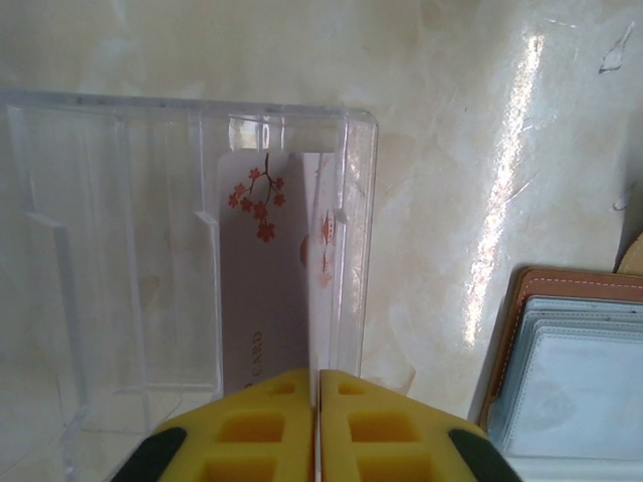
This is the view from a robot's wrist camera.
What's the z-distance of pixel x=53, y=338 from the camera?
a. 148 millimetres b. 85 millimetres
a
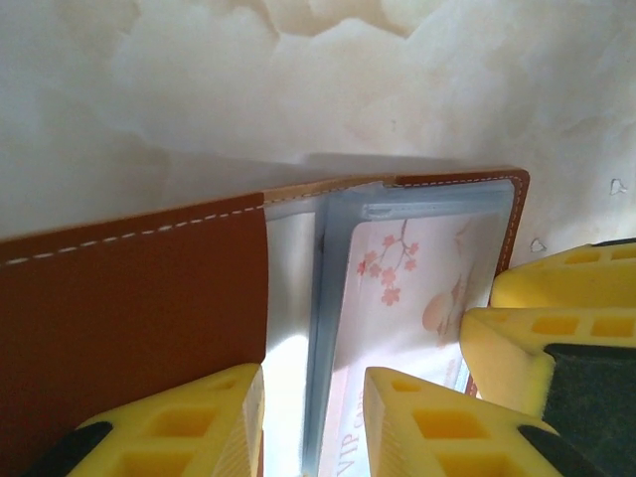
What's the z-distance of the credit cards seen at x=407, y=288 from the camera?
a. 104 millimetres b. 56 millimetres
a
